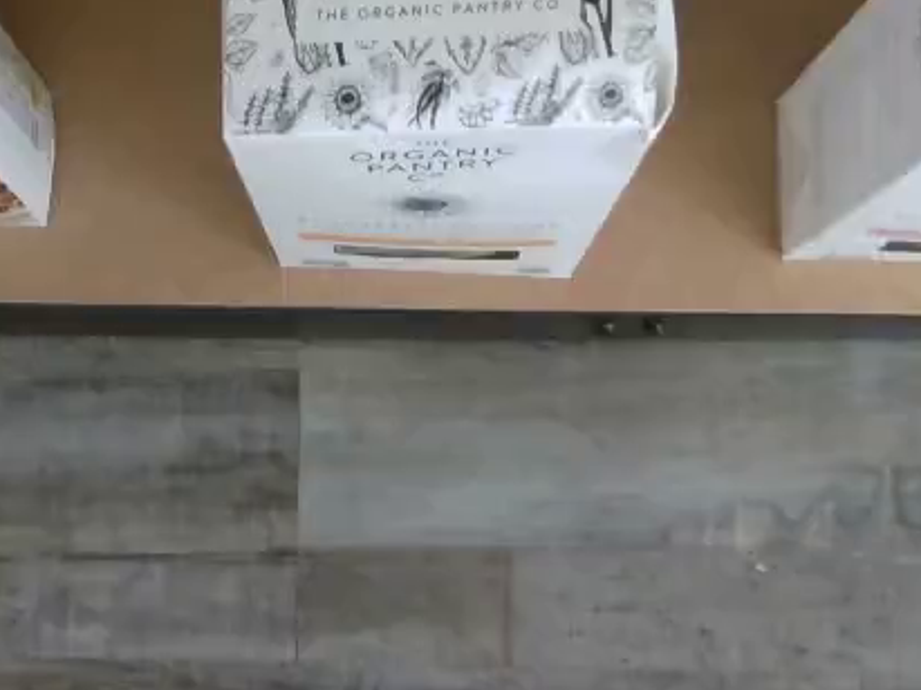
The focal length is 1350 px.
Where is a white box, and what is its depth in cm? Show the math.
Position in the image: (449, 90)
Opposite edges: (224, 90), (670, 97)
Apparent span = sqrt((670 - 224)**2 + (97 - 90)**2) = 446 px
Actual span ~ 12.1 cm
Depth = focal length * actual span / apparent span = 1350 * 12.1 / 446 = 36.6 cm
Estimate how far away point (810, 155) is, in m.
0.500
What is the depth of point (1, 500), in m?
0.635
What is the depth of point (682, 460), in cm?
60.6
